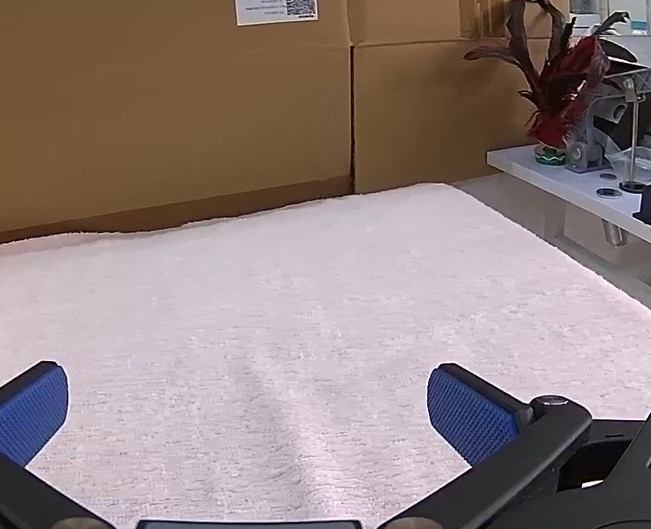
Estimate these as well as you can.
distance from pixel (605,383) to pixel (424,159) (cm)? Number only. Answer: 38.7
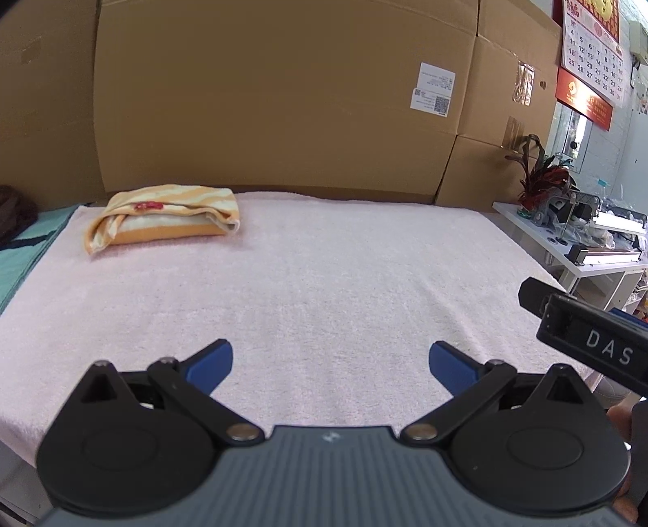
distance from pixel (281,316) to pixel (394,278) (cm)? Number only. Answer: 14.4
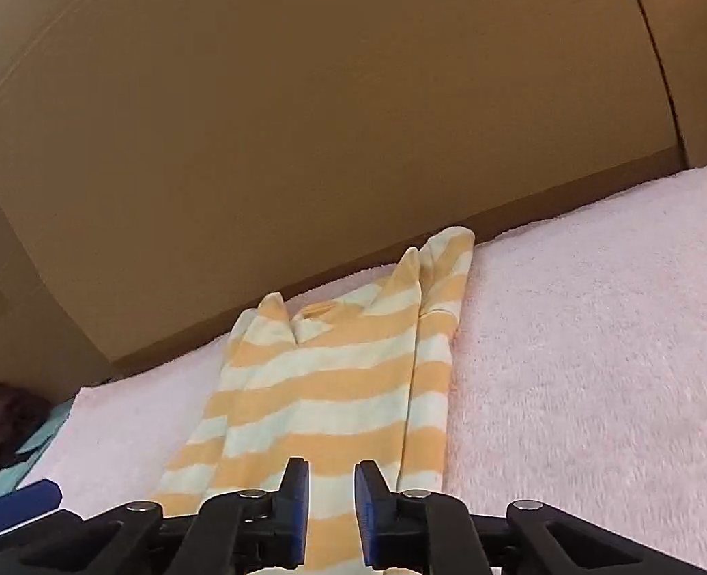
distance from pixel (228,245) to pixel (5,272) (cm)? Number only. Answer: 35.1
